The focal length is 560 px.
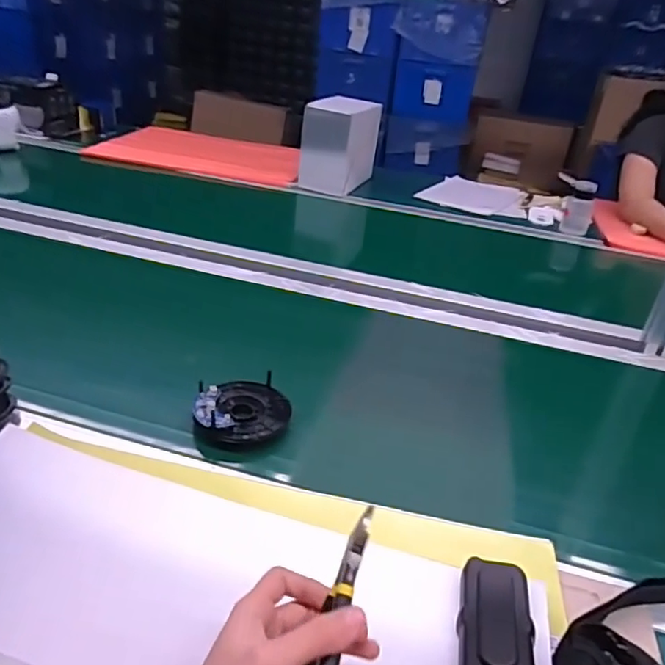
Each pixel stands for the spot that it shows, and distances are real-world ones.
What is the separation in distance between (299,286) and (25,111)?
3.630 ft

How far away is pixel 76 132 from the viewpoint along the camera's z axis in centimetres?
170.8

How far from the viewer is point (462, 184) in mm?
1557

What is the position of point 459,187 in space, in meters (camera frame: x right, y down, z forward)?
(0.347, -0.395, 1.520)

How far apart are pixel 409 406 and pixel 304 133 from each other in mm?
807

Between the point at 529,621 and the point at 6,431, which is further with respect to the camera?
the point at 6,431

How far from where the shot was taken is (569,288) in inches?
66.80

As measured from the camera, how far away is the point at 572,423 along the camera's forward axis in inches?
35.17

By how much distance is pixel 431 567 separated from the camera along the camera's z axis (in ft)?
1.50

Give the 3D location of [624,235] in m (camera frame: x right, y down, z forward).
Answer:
(0.693, -0.229, 1.322)

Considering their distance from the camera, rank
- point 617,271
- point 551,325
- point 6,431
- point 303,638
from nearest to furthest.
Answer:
point 303,638
point 6,431
point 551,325
point 617,271

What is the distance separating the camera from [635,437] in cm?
89.2

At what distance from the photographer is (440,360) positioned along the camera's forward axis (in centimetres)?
78.5

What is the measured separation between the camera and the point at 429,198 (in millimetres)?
1421

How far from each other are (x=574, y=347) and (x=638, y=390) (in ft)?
0.44

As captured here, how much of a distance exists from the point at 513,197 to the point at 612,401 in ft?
2.46

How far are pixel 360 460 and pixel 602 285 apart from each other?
1262mm

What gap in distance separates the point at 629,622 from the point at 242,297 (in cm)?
62.1

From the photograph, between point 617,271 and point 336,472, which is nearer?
point 336,472

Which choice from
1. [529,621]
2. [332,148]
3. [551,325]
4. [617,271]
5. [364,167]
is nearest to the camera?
[529,621]

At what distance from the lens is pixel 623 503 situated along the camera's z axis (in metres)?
0.90

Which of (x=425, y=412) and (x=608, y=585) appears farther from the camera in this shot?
(x=425, y=412)

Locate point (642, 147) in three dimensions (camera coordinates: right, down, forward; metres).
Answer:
(0.811, -0.485, 1.460)
